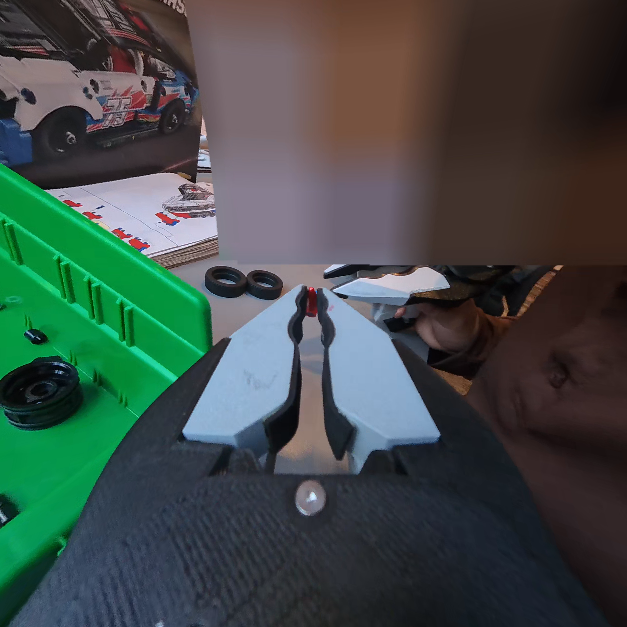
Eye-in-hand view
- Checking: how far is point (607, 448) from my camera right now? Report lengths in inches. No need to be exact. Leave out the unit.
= 5
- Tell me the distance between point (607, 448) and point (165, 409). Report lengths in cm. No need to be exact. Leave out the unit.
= 21
